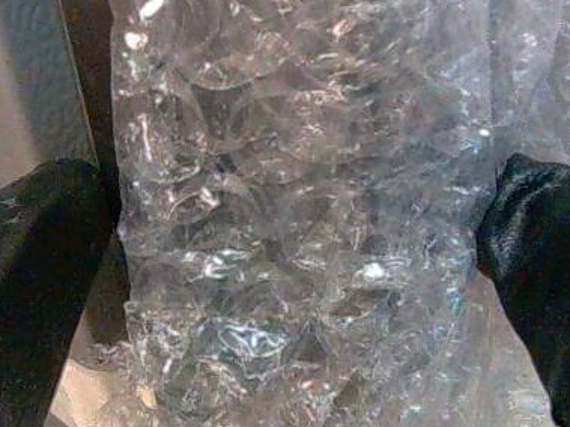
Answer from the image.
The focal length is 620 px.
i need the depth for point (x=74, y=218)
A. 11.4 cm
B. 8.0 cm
B
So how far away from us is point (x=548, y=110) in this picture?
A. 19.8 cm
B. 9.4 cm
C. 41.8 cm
B
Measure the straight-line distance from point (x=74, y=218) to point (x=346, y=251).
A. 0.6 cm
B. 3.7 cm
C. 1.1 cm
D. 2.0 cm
B
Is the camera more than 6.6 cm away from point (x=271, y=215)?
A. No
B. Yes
B
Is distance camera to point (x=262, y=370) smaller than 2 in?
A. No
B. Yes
A
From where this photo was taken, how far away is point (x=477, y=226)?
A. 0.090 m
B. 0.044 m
A
